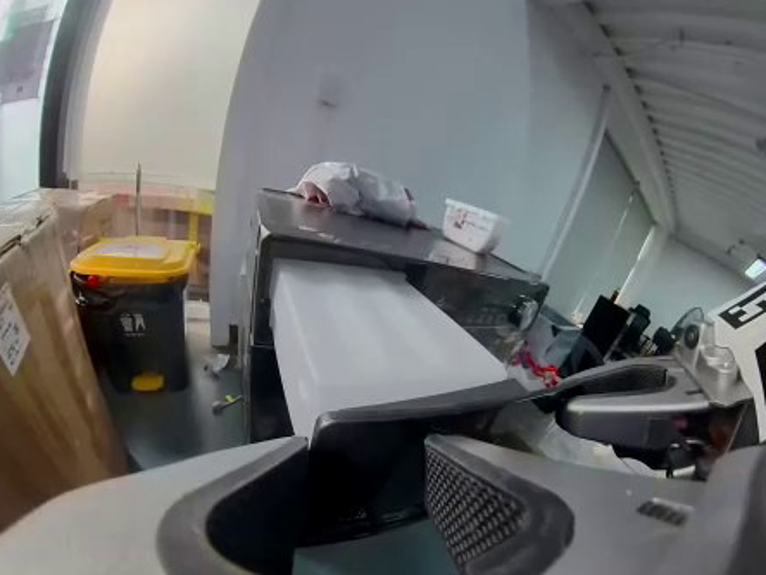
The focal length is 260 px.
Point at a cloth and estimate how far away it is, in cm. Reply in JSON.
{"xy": [347, 189], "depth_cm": 51.6}
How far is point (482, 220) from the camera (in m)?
0.533
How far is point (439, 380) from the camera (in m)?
0.163
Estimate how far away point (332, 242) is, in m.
0.274
